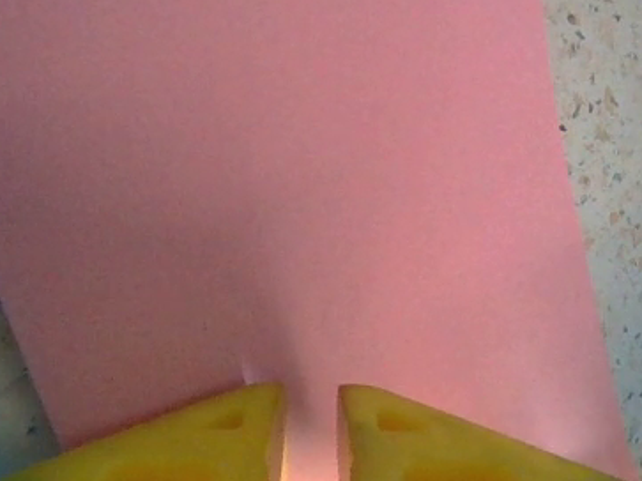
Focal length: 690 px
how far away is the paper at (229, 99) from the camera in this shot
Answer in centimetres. 8.6 centimetres, roughly.
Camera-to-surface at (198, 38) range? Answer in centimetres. The camera is 8.3 centimetres from the surface at (198, 38).
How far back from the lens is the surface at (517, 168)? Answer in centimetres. It's roughly 12.1 centimetres from the lens.
